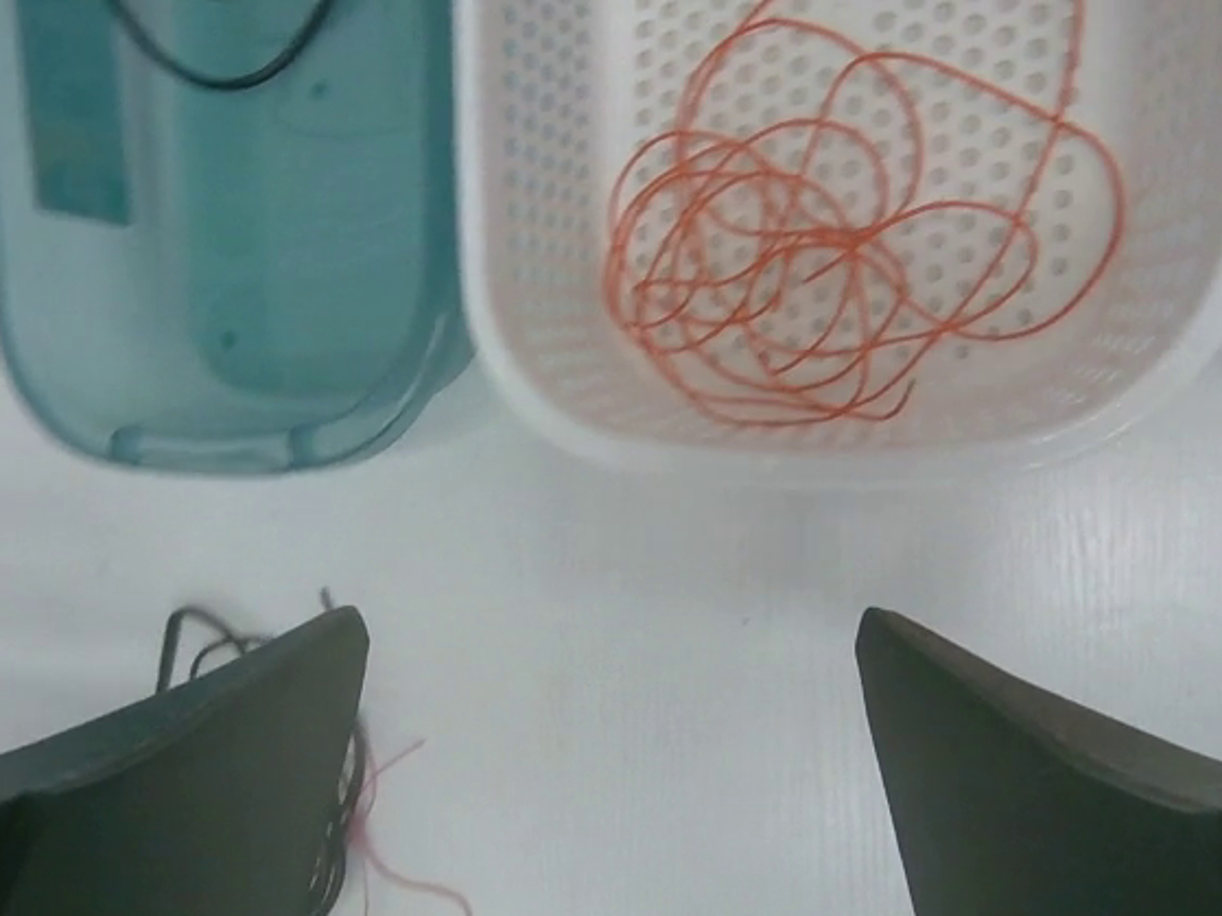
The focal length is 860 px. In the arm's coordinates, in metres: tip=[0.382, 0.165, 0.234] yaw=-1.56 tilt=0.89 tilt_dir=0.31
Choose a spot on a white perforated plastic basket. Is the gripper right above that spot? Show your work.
White perforated plastic basket: at (569, 81)
Spot straight below the gripper: (797, 554)
Error right in the picture ≈ -0.086 m
Error up in the picture ≈ 0.192 m
Picture right, in the arm's axes = (cos(yaw), sin(yaw)) = (cos(-1.56), sin(-1.56)) = (0.011, -1.000)
Picture up, in the arm's axes = (-sin(yaw), cos(yaw)) = (1.000, 0.011)
Move = error right × picture right + error up × picture up = -0.086 × (0.011, -1.000) + 0.192 × (1.000, 0.011) = (0.191, 0.088) m
New position = tip + move = (0.382, 0.165) + (0.191, 0.088) = (0.573, 0.253) m
Length of the move = √(0.191² + 0.088²) = 0.210 m
Lined up (within 0.02 m)? 0.210 ≥ 0.02, so no
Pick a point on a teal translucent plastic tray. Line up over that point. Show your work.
Teal translucent plastic tray: at (224, 278)
Spot straight below the gripper: (797, 554)
Error right in the picture ≈ -0.298 m
Error up in the picture ≈ 0.141 m
Picture right, in the arm's axes = (cos(yaw), sin(yaw)) = (cos(-1.56), sin(-1.56)) = (0.011, -1.000)
Picture up, in the arm's axes = (-sin(yaw), cos(yaw)) = (1.000, 0.011)
Move = error right × picture right + error up × picture up = -0.298 × (0.011, -1.000) + 0.141 × (1.000, 0.011) = (0.138, 0.300) m
New position = tip + move = (0.382, 0.165) + (0.138, 0.300) = (0.520, 0.465) m
Length of the move = √(0.138² + 0.300²) = 0.330 m
Lined up before the move (within 0.02 m)? 0.330 ≥ 0.02, so no
